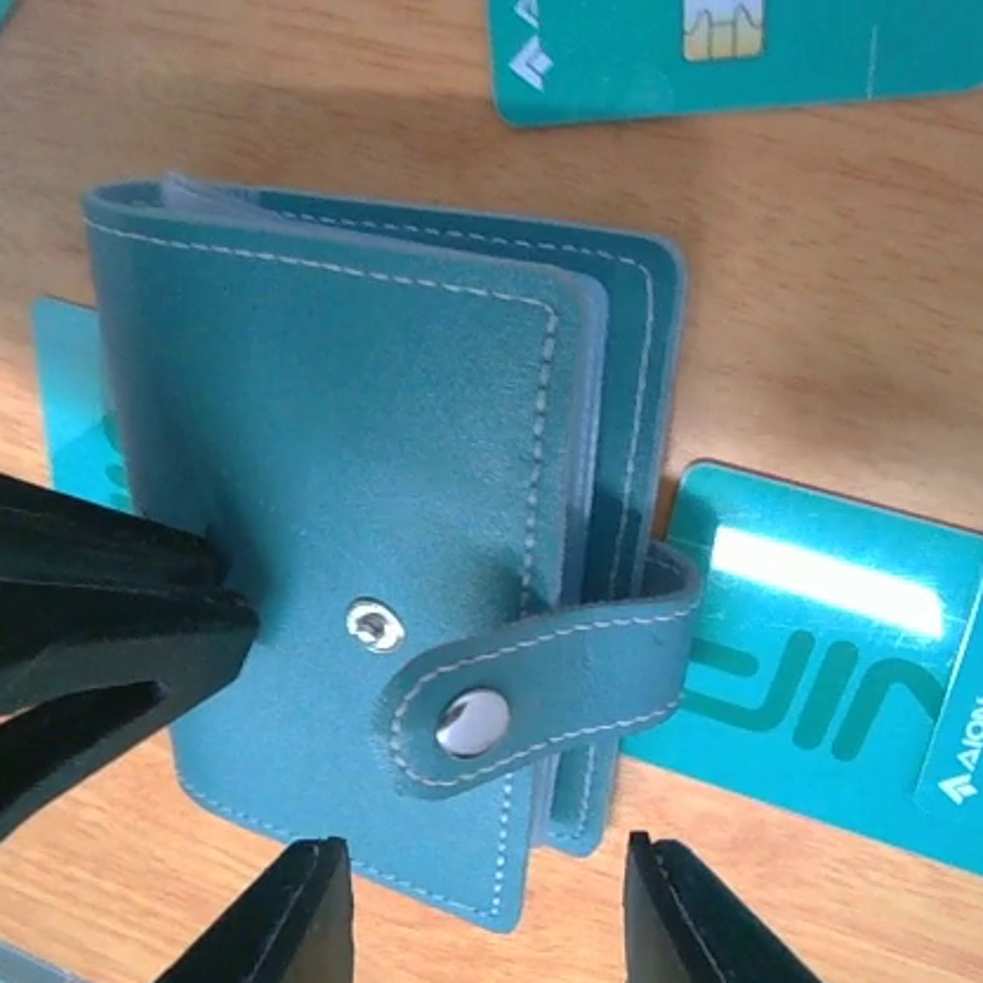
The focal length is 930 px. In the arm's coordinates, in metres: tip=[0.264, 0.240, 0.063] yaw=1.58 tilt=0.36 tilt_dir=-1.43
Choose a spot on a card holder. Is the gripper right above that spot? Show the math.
Card holder: at (401, 406)
Where the gripper would land: (562, 733)
Error right in the image ≈ -0.023 m
Error up in the image ≈ 0.038 m
Image right, in the arm's axes = (cos(yaw), sin(yaw)) = (cos(1.58), sin(1.58)) = (-0.009, 1.000)
Image up, in the arm's axes = (-sin(yaw), cos(yaw)) = (-1.000, -0.009)
Move = error right * image right + error up * image up = -0.023 * (-0.009, 1.000) + 0.038 * (-1.000, -0.009) = (-0.038, -0.023) m
Target = tip + move = (0.264, 0.240) + (-0.038, -0.023) = (0.226, 0.217) m
Distance to move = sqrt((-0.038)^2 + (-0.023)^2) = 0.044 m
Lined up (within 0.02 m)? 0.044 >= 0.02, so no
